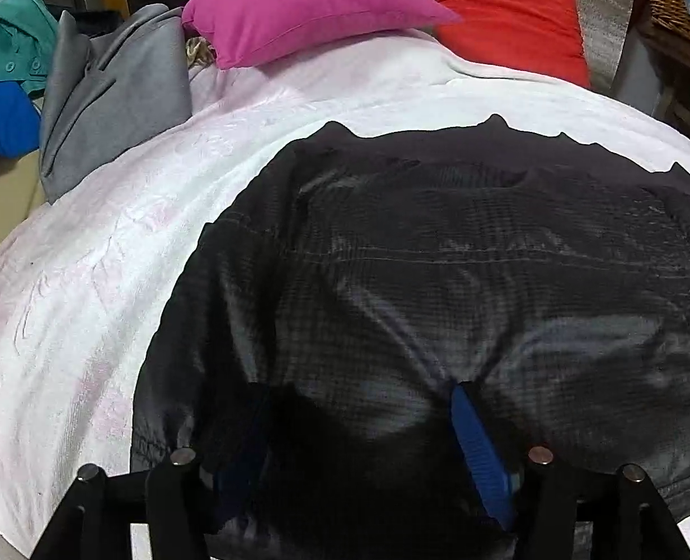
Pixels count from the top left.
Looking at the surface at [306, 295] and the grey garment at pixel [112, 90], the camera sits closer to the surface at [306, 295].
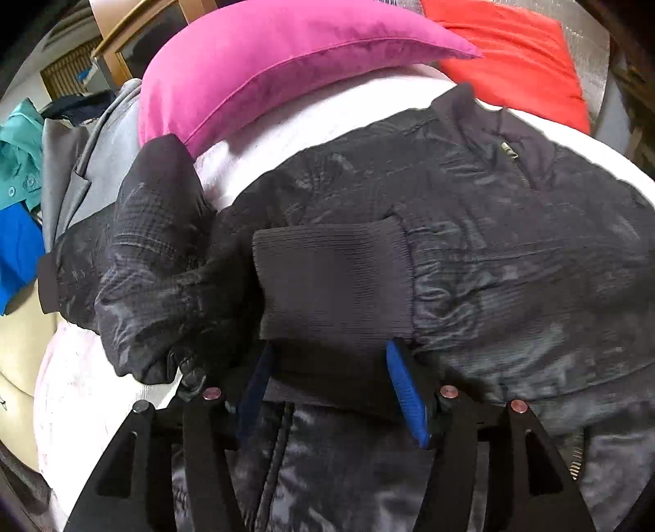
Looking at the ribbed cuff at pixel [331, 282] and the white bed cover at pixel [328, 118], the camera sits closer to the ribbed cuff.
